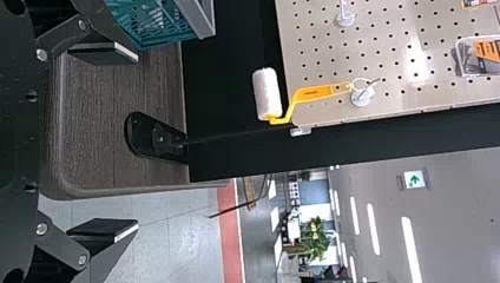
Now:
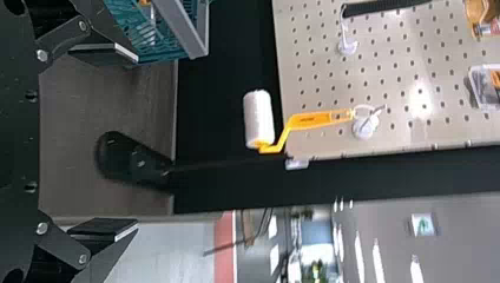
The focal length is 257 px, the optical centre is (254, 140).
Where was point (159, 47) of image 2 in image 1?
[169, 29]
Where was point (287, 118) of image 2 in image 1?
[292, 91]
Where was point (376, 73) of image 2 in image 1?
[373, 44]
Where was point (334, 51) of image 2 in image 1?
[333, 23]
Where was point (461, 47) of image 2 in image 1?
[452, 16]
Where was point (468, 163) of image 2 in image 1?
[453, 124]
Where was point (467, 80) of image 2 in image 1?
[454, 51]
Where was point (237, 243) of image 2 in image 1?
[240, 205]
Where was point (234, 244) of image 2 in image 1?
[237, 207]
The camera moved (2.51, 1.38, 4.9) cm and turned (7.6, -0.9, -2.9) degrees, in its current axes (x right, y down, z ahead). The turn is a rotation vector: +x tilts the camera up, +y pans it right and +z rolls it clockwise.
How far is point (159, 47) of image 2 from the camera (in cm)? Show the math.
In image 1: (169, 29)
Lens distortion: small
Without the rotation = (169, 29) rotated by (-7.6, 0.9, 2.9) degrees = (182, 64)
Shift in x = 182 - 159 = 23 px
Pixels from centre = 182 - 254 = -72 px
Depth = (focal length * move right - pixels from centre * move ahead) / shift = (257 * 2.51 - (-72) * 4.9) / 23 = (645.07 - (-352.8)) / 23 = 997.87 / 23 = 43.4 cm
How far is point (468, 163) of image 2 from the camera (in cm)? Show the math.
In image 1: (453, 124)
Lens distortion: small
Without the rotation = (453, 124) rotated by (-7.6, 0.9, 2.9) degrees = (460, 169)
Shift in x = 460 - 468 = -8 px, too small to triangulate
Estimated depth: about 44.9 cm
